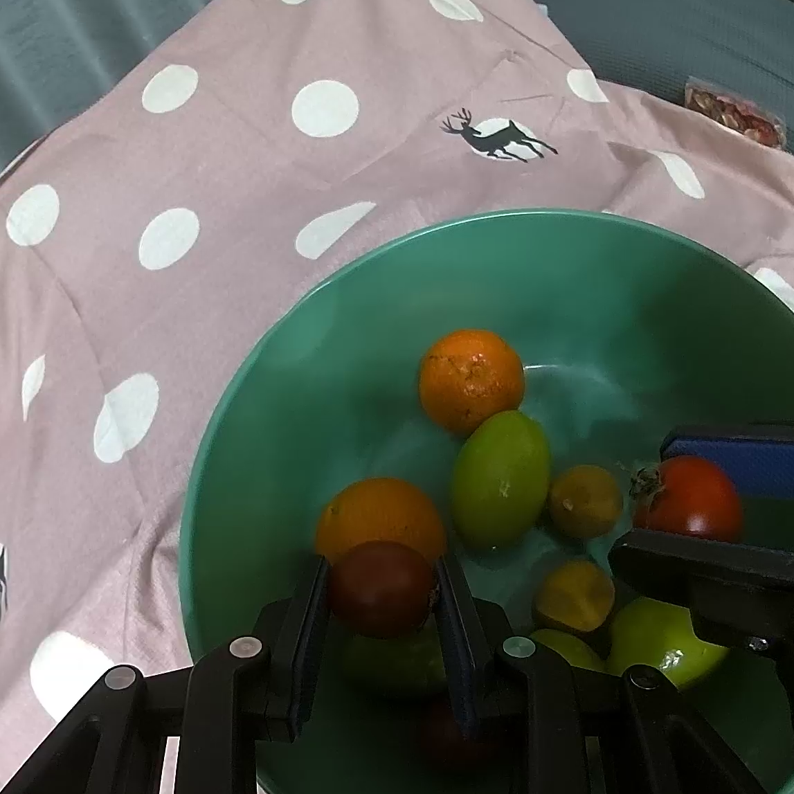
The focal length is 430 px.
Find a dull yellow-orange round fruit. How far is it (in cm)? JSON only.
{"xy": [574, 597], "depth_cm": 12.2}
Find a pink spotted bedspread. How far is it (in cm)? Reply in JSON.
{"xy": [89, 316], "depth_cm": 31.7}
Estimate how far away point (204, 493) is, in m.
0.117
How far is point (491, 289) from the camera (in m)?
0.157
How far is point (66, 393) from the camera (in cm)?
28.7
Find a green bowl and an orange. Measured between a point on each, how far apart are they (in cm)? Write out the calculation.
Green bowl: at (635, 331), depth ≈ 14.8 cm
Orange: at (470, 375), depth ≈ 15.7 cm
Difference across the image ≈ 7.3 cm
Depth difference = 15.7 − 14.8 = 0.9 cm
Total distance = √(difference across the image² + depth difference²) = √(7.3² + 0.9²) = 7.4 cm
